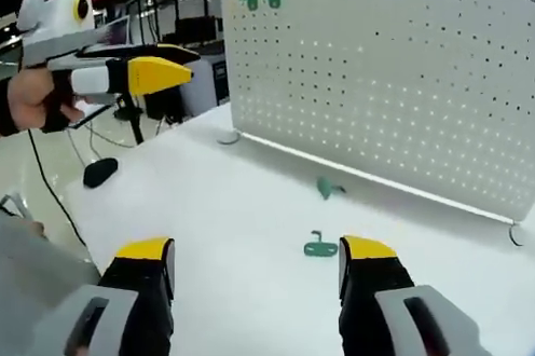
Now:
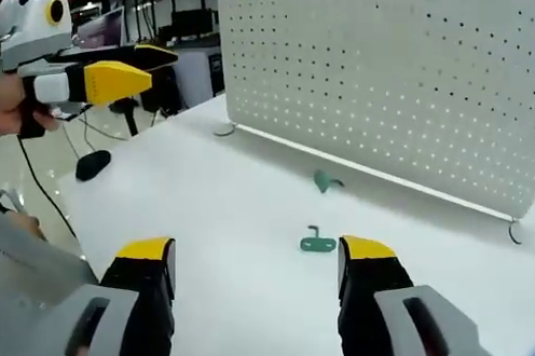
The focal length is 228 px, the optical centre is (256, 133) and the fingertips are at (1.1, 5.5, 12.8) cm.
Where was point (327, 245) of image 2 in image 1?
[329, 249]
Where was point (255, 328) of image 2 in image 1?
[257, 331]
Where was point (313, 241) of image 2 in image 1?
[316, 245]
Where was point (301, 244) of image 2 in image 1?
[304, 249]
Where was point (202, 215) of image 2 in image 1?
[206, 220]
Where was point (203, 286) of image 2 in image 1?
[204, 289]
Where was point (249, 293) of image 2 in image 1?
[252, 297]
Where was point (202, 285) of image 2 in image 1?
[203, 288]
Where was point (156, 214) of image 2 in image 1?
[163, 220]
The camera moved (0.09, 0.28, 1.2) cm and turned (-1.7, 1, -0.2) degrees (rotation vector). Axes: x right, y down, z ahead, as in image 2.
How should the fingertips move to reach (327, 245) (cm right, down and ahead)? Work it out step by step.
Match in image 1: (329, 249)
Lens distortion: too large to triangulate
Estimated depth ≈ 24.6 cm
Right of the camera ≈ 8.7 cm
Down from the camera ≈ 13.6 cm
Offset = (right, down, depth) - fingertips = (8.7, 13.6, 24.6) - (1.1, 5.5, 12.8) = (7.6, 8.1, 11.8) cm
Between the fingers? no
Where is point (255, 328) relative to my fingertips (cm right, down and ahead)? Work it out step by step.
Match in image 1: (257, 331)
Lens distortion: too large to triangulate
Estimated depth ≈ 17.0 cm
Right of the camera ≈ -0.1 cm
Down from the camera ≈ 19.9 cm
Offset = (right, down, depth) - fingertips = (-0.1, 19.9, 17.0) - (1.1, 5.5, 12.8) = (-1.2, 14.4, 4.2) cm
Between the fingers? no
